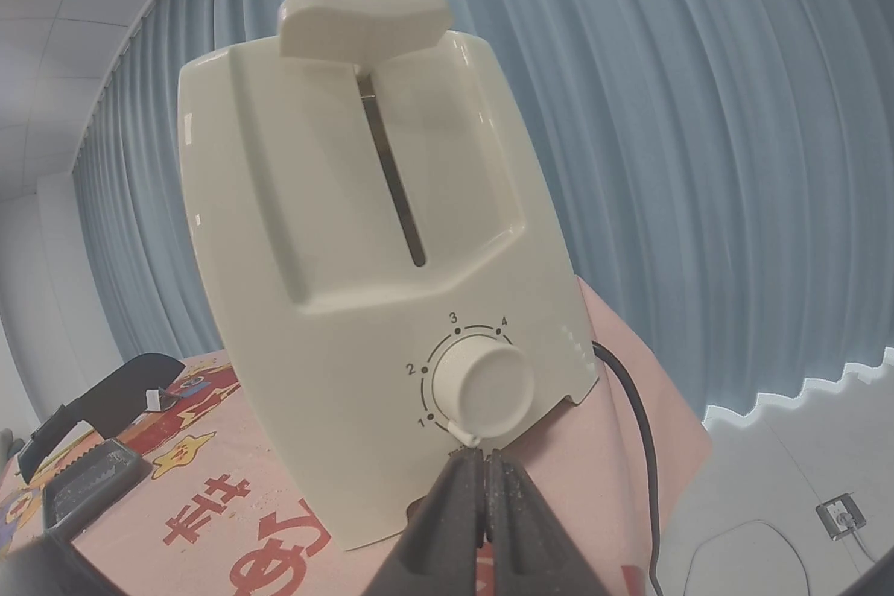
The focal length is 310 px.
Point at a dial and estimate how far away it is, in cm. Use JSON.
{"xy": [481, 389], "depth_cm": 8.4}
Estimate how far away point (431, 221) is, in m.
0.10
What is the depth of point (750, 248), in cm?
71.7
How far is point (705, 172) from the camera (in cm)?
69.8
